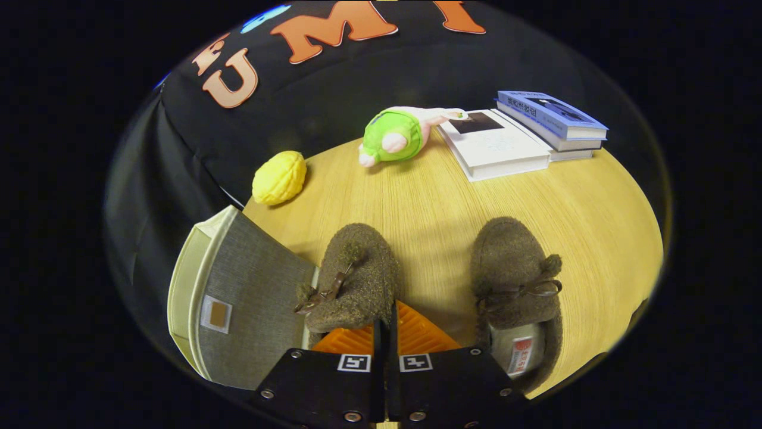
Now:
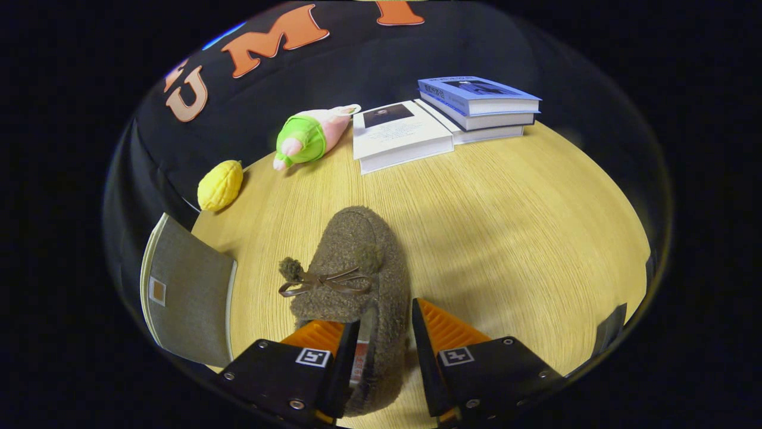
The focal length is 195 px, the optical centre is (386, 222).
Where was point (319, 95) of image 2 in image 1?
[386, 93]
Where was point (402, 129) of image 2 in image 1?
[503, 141]
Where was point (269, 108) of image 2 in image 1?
[332, 100]
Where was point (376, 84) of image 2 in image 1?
[443, 88]
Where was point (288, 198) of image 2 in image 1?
[383, 198]
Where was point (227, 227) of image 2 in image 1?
[293, 224]
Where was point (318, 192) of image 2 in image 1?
[424, 195]
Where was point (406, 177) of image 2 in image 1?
[517, 189]
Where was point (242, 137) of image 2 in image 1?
[297, 129]
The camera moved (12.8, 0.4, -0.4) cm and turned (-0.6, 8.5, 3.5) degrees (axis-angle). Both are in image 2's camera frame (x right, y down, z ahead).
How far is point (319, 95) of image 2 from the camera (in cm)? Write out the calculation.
Same point in image 1: (386, 93)
Lens distortion: too large to triangulate
Estimated depth ≈ 46.8 cm
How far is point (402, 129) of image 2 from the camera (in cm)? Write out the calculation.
Same point in image 1: (503, 141)
Lens distortion: too large to triangulate
Estimated depth ≈ 30.6 cm
